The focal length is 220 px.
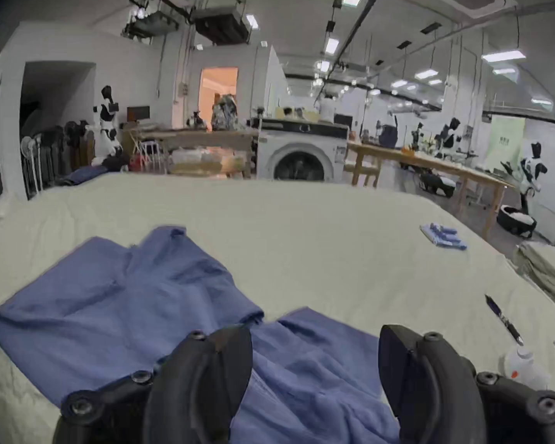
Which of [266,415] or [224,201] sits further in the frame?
[224,201]

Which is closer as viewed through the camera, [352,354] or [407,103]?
[352,354]

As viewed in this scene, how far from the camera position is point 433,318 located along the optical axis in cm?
28.1

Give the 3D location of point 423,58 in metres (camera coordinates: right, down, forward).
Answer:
(4.731, -5.849, 5.060)

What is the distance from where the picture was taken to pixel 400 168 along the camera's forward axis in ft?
19.019

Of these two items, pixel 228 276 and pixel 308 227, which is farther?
pixel 308 227

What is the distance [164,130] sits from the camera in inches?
65.40

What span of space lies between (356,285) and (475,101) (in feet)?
24.433

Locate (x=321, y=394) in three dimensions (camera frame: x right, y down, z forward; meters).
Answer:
(0.041, 0.189, 0.189)

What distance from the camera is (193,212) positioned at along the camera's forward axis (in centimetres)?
62.2

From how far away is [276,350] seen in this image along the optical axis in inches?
9.92

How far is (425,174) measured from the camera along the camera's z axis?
3571 mm

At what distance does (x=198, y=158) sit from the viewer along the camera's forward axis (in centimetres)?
202.7

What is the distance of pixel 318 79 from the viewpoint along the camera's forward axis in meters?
6.962

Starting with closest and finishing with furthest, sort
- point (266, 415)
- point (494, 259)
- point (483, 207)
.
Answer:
point (266, 415) → point (494, 259) → point (483, 207)

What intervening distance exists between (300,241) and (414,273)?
0.267m

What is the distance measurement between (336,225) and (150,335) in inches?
19.82

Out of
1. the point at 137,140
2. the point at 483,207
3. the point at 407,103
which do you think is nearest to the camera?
the point at 483,207

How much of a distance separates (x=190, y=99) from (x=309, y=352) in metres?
7.171

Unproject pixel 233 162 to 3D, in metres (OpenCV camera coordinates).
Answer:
(-0.426, -0.565, 2.033)

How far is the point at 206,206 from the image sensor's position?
0.670 metres

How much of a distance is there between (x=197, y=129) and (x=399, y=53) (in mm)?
8843

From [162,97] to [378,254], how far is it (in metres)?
6.754
